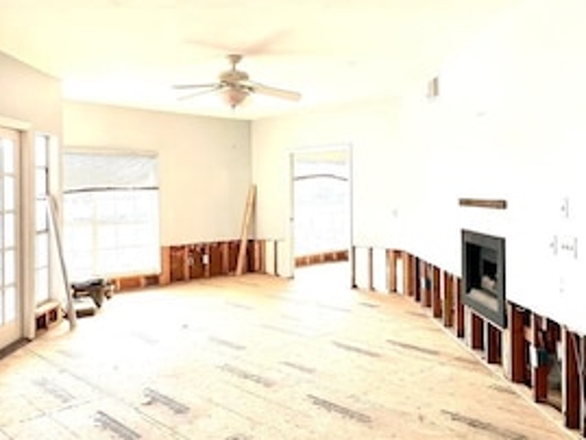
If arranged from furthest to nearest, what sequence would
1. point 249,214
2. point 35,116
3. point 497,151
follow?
point 249,214 > point 35,116 > point 497,151

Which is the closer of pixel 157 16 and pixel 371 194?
pixel 157 16

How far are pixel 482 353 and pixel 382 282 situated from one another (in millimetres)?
3088

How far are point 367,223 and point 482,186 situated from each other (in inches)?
136

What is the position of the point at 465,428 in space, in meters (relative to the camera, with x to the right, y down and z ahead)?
(1.04, 1.28, 3.58)

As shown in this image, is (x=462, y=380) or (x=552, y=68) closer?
(x=552, y=68)

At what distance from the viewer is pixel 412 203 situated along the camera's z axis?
7080 millimetres

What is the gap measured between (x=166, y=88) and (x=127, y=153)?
1807 mm

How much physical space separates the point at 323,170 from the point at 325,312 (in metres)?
5.09

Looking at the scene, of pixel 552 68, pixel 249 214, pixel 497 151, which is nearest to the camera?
pixel 552 68

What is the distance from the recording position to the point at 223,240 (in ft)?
30.6

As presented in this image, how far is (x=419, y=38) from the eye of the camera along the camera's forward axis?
15.0 ft

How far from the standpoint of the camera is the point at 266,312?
264 inches

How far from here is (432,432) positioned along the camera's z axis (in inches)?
138

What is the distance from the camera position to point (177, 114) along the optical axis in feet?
27.7

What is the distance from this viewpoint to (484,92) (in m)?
4.52

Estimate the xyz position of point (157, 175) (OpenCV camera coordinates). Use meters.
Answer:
(-2.11, -0.70, 8.24)

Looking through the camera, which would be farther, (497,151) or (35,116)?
(35,116)

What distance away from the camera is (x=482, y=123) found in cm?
461

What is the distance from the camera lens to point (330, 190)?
39.1 feet

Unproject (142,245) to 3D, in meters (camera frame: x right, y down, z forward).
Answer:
(-2.35, 0.37, 8.27)

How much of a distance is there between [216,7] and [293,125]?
5.27 m

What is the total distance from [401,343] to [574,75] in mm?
3005
